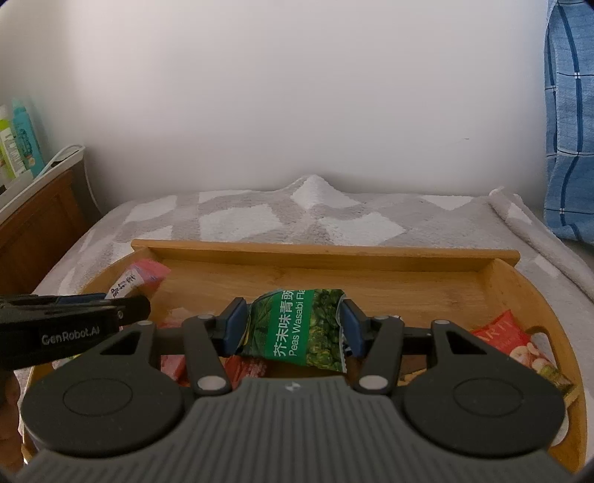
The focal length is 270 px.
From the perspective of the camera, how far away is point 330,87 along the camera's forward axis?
31.9 cm

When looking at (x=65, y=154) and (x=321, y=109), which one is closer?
(x=321, y=109)

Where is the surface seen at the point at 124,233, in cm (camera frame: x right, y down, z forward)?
(-23.8, -0.5, 33.8)

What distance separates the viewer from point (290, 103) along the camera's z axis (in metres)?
0.34

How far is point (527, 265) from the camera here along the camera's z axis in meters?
0.20

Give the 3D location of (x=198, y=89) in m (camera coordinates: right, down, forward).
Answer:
(-0.139, -0.216, 0.349)

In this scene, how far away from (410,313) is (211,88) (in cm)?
37.3

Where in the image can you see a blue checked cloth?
(570, 123)

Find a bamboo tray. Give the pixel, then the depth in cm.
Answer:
(323,253), 21.5 cm

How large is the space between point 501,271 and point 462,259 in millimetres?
36

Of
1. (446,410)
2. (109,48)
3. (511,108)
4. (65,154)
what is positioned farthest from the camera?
(65,154)

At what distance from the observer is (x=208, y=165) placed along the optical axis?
42.5 centimetres

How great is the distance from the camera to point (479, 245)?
24.1 cm

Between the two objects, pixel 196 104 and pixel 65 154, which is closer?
pixel 196 104

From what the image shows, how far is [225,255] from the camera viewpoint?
0.768ft

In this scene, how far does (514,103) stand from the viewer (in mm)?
253

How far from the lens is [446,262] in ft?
0.64

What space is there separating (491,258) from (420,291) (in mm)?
70

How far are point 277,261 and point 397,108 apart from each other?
253mm
